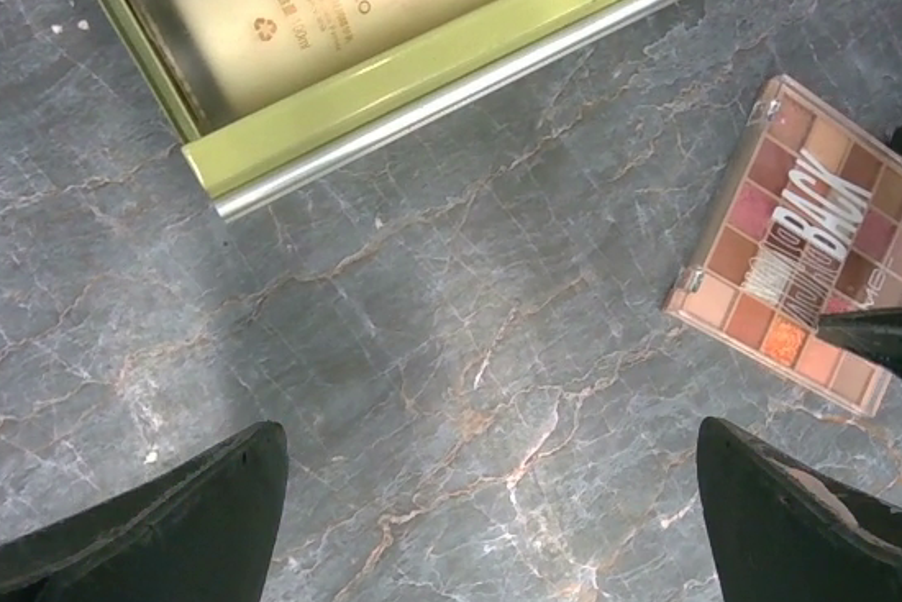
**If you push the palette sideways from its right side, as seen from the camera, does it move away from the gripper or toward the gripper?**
toward the gripper

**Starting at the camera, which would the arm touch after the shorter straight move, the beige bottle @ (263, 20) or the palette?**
the beige bottle

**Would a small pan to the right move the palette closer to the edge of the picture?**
no

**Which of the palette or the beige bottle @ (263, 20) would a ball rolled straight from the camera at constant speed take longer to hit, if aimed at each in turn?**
the palette

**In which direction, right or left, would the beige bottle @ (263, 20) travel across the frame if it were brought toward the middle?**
right

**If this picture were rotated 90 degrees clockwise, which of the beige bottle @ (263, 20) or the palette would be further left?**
the palette

